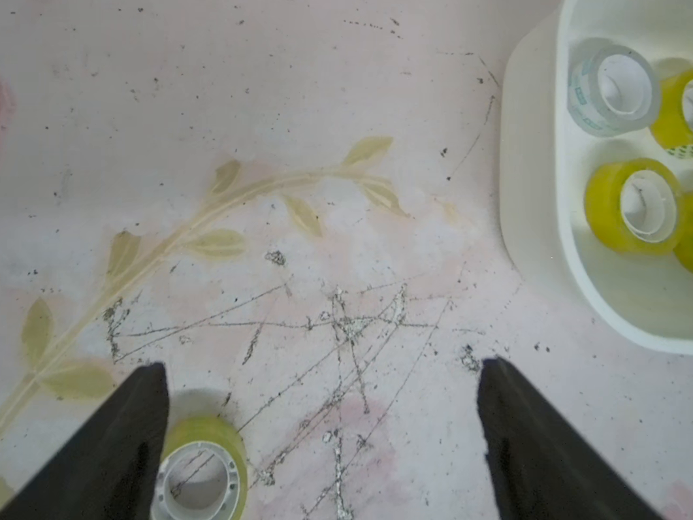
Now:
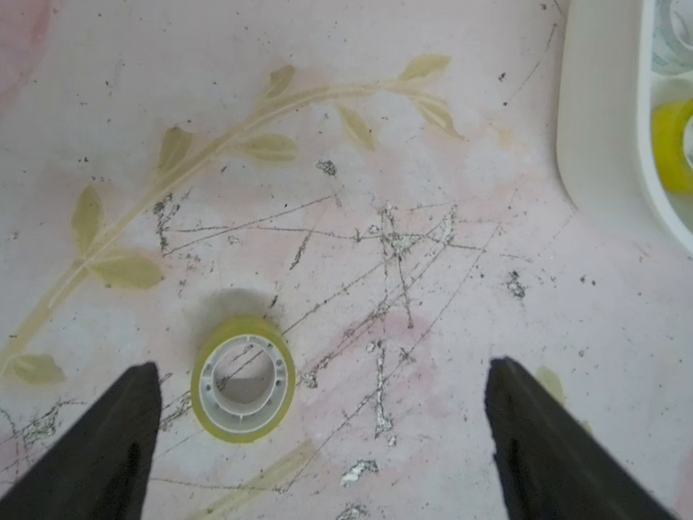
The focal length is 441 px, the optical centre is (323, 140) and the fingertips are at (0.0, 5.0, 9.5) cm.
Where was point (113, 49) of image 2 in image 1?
[61, 160]
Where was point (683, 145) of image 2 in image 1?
[621, 207]
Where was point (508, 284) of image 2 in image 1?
[462, 359]
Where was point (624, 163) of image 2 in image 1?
[551, 236]
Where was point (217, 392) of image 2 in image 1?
[171, 500]
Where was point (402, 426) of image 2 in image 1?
[363, 516]
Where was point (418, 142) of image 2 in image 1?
[365, 224]
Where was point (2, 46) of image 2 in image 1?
out of view
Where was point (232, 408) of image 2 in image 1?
[186, 517]
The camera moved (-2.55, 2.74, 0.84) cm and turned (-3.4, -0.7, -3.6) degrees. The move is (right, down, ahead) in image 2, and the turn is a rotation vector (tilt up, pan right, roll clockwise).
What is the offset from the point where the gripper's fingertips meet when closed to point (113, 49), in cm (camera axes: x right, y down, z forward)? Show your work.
Match in image 1: (61, 160)
Lens distortion: small, but non-square pixels can throw off triangulation
Estimated depth ≈ 20.0 cm
Right of the camera ≈ -9.5 cm
Down from the camera ≈ -3.8 cm
From the fingertips = (right, down, depth) - fingertips = (-9.5, -3.8, 20.0) - (0.0, 5.0, 9.5) = (-9.5, -8.8, 10.5) cm
Is that point where the fingertips would close? no
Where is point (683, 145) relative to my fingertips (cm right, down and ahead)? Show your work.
Match in image 1: (621, 207)
Lens distortion: small
Corrected for the turn = (621, 207) rotated by (3.4, 0.7, 3.6) degrees = (622, 200)
Parallax in x = 622 - 683 = -61 px
Pixels from centre = 622 - 323 = 299 px
Depth = (focal length × move right - pixels from centre × move ahead) / parallax = (441 × (-2.55) - 299 × 0.84) / (-61) = (-1124.55 - 251.16) / (-61) = -1375.71 / (-61) = 22.6 cm
Right of the camera = (x - centre x) × depth / focal length = (683 - 323) × 22.6 / 441 = 18.4 cm
Down from the camera = (y - centre y) × depth / focal length = (145 - 140) × 22.6 / 441 = 0.3 cm
From the fingertips = (right, down, depth) - fingertips = (18.4, 0.3, 22.6) - (0.0, 5.0, 9.5) = (18.4, -4.7, 13.1) cm
Is that point where the fingertips would close? no
